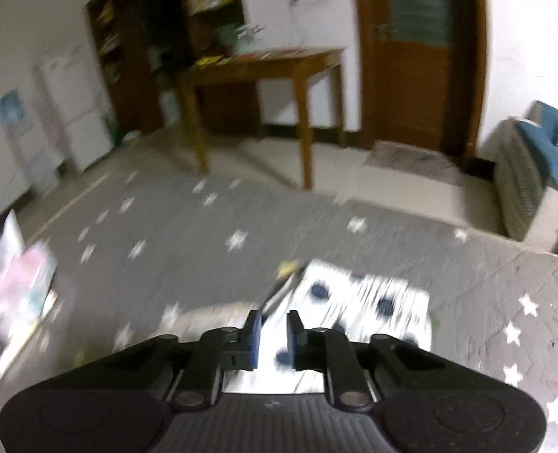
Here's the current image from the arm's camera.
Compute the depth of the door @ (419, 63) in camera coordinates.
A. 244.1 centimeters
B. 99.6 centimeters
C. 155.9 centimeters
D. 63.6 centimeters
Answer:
C
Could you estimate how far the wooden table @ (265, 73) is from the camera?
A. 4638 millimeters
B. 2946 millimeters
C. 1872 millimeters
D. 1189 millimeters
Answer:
D
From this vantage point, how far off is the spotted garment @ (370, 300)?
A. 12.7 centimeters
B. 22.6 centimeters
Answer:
B
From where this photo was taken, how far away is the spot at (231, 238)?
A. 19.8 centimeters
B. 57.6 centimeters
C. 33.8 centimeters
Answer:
C
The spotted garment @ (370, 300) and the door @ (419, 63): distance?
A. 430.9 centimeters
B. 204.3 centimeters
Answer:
B
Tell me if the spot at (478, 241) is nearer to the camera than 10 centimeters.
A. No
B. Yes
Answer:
A
